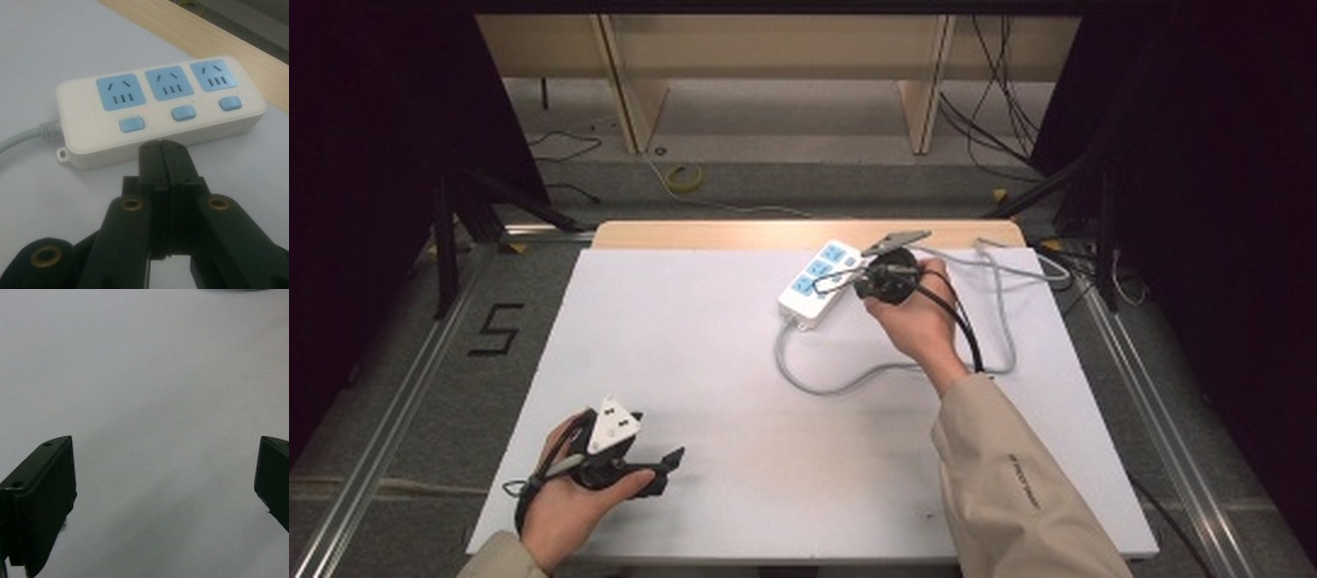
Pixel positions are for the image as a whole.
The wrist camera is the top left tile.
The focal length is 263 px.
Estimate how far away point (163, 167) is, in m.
0.092
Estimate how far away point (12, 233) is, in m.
0.181
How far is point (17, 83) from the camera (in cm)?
24.7
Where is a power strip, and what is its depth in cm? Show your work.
Location: (159, 109)
Edges: (62, 128), (256, 89)
Size in the image = √((256 − 62)² + (128 − 89)²) = 198 px
Actual size ≈ 16.6 cm
Distance = focal length × actual size / size in the image = 263 × 16.6 / 198 = 22.0 cm
